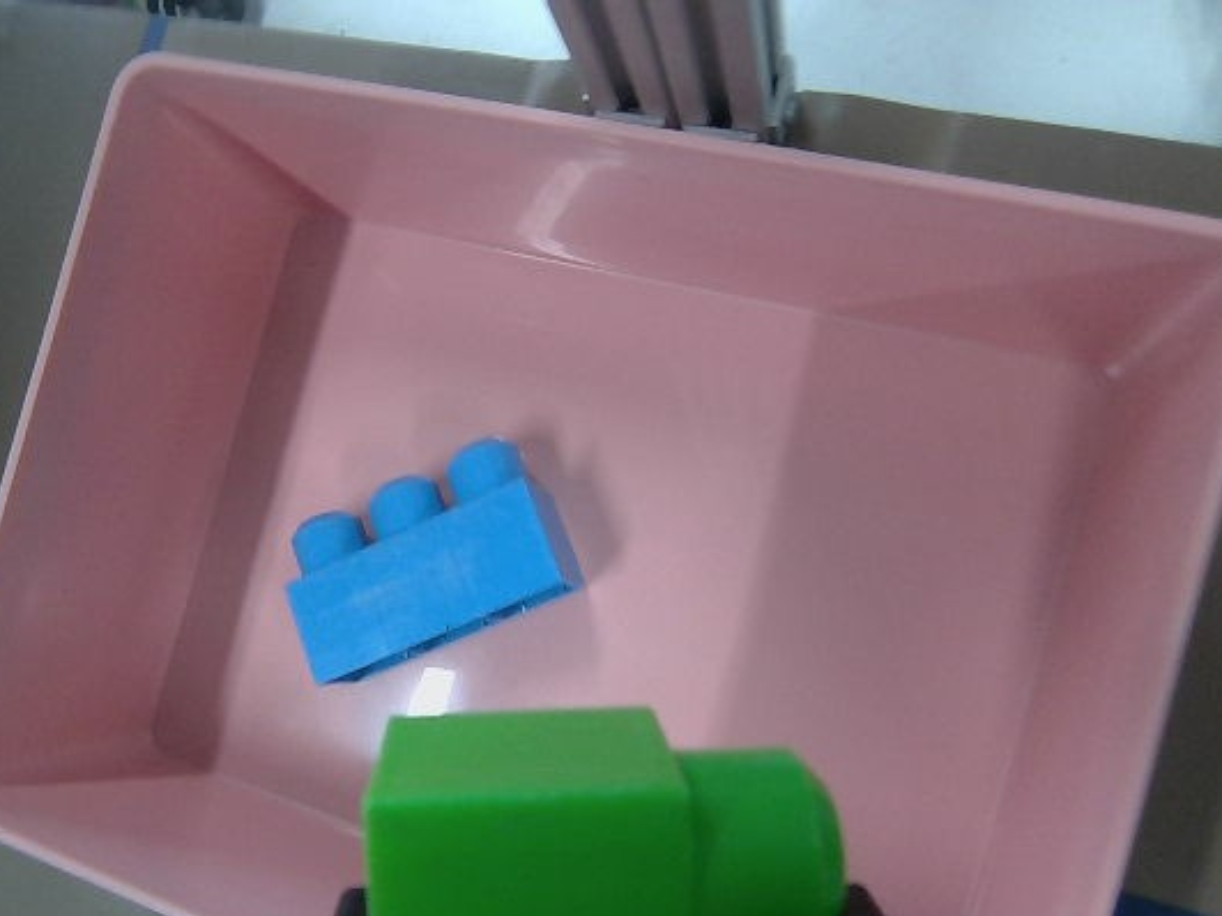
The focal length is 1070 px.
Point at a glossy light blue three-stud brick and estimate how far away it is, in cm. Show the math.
Pixel: (443, 569)
Endpoints: (294, 610), (553, 504)
Size in pixels = √((553 - 294)² + (610 - 504)²) = 280 px
True size ≈ 9.2 cm
Depth = focal length · true size / size in pixels = 1070 · 9.2 / 280 = 35.2 cm
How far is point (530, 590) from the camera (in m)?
0.331
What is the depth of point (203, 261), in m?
0.363
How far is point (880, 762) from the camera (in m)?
0.337
